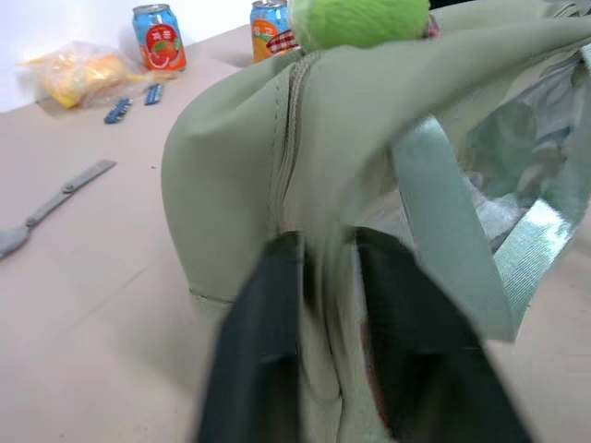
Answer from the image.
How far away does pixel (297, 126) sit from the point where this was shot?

107 millimetres

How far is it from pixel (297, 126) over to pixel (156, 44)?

502 millimetres

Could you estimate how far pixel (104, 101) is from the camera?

470 millimetres

